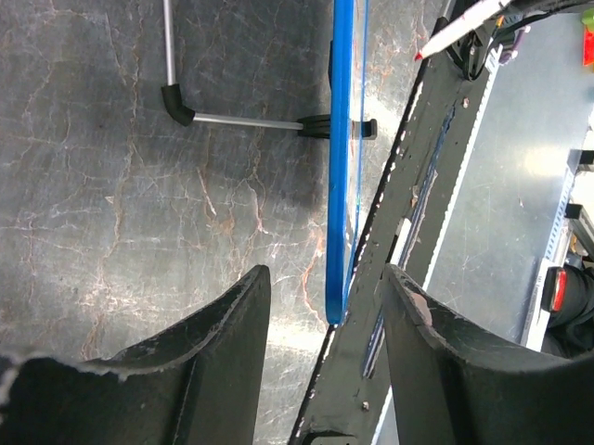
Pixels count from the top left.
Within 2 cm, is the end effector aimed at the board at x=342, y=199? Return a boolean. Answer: False
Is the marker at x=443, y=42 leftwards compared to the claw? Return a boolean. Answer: False
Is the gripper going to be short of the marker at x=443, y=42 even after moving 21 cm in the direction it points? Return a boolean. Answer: False
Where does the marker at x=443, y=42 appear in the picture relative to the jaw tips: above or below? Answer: Above
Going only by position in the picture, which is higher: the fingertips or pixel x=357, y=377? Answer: The fingertips
